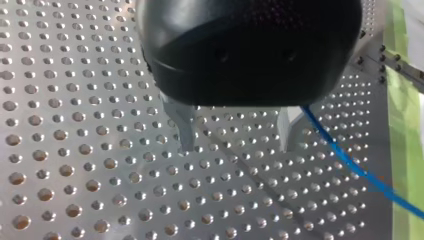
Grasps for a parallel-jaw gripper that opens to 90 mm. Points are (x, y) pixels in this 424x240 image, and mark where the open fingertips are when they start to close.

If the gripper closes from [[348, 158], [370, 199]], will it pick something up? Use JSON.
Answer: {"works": true}

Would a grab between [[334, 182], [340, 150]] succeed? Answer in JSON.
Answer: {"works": true}

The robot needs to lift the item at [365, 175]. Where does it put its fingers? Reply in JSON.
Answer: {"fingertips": [[361, 192], [364, 169]]}

